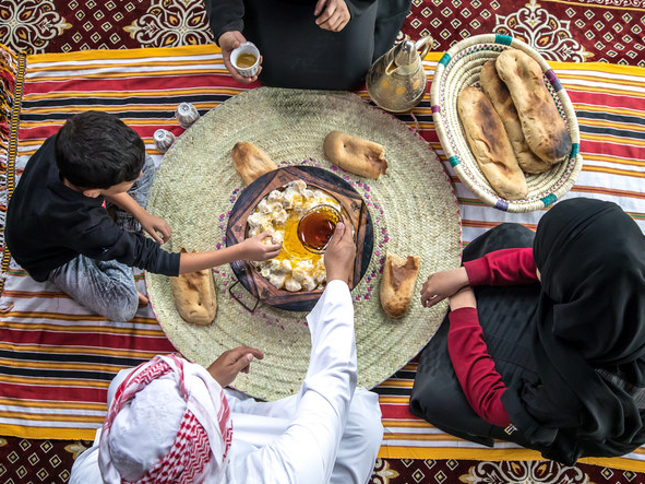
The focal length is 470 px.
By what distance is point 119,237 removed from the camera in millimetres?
1393

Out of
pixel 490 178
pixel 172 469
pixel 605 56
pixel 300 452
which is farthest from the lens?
pixel 605 56

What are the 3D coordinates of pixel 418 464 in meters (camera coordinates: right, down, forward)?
(0.36, 0.84, 1.79)

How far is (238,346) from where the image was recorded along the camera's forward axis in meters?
1.58

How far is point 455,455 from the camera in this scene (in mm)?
1764

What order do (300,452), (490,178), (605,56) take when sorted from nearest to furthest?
(300,452) < (490,178) < (605,56)

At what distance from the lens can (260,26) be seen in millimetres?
1703

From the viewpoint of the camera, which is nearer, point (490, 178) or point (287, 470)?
point (287, 470)

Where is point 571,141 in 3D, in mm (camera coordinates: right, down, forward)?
(855, -345, 1612)

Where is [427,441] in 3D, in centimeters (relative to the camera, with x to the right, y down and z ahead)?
(39, 74, 176)

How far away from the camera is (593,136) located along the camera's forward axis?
6.33 feet

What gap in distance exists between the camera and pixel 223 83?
6.46 feet

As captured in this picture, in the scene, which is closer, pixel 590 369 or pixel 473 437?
pixel 590 369

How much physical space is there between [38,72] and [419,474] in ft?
7.39

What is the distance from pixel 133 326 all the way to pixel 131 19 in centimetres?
136

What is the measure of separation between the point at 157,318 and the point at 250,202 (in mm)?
508

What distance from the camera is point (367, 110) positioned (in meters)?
1.78

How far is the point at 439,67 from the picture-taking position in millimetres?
1624

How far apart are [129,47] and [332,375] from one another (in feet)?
5.69

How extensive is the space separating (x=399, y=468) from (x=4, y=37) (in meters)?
2.48

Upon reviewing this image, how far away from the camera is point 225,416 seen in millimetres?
1067

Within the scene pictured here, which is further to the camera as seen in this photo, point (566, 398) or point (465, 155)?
point (465, 155)

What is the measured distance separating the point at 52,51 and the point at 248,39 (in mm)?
984
